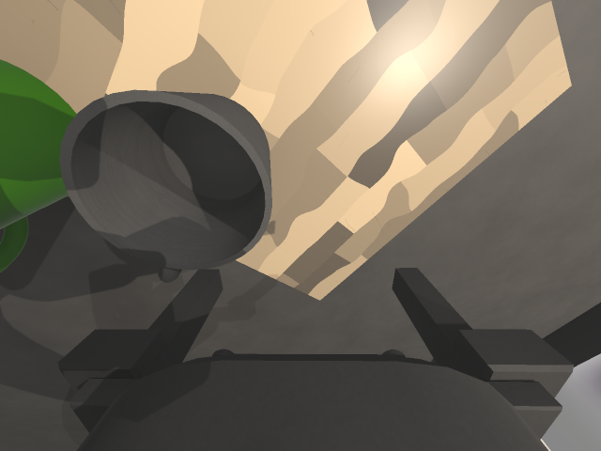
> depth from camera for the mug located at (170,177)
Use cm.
14.3 centimeters
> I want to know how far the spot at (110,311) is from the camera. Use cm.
21.6 centimeters
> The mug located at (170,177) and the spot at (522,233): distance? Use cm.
36.4 centimeters
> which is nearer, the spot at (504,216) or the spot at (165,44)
The spot at (165,44)
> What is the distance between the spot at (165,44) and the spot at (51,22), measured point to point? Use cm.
5.3 centimeters
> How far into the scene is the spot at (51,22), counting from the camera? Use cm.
10.6 centimeters
